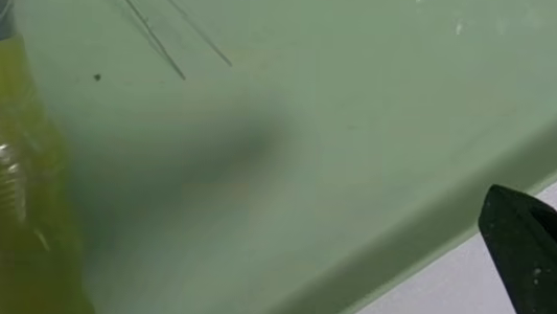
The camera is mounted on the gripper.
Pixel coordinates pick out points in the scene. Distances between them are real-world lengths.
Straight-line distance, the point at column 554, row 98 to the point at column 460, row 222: 4.0 centimetres.
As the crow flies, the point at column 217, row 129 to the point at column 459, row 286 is 8.7 centimetres.
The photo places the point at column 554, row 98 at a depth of 19.3 centimetres.
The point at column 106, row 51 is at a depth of 16.0 centimetres.
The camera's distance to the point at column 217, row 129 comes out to 17.1 centimetres.
